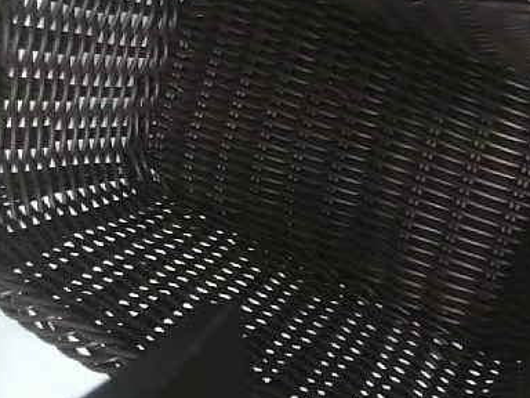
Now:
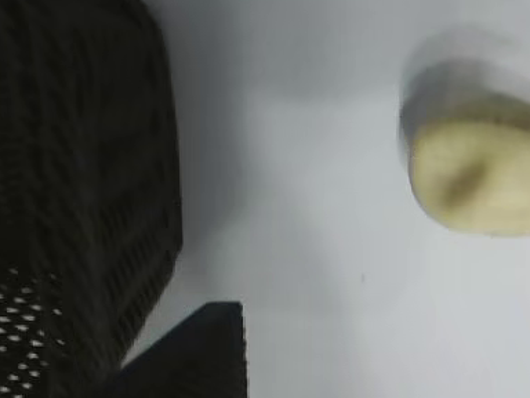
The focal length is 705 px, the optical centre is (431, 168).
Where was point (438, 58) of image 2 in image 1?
out of view
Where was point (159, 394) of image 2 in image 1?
on the gripper
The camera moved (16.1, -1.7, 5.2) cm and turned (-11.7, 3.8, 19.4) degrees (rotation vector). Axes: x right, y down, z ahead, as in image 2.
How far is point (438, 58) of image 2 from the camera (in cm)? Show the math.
Match in image 1: out of view, so can't triangulate
Estimated depth ≈ 25.1 cm
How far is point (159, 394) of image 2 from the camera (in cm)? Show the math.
Match in image 1: it moves with the camera, so can't triangulate
Estimated depth ≈ 8.8 cm
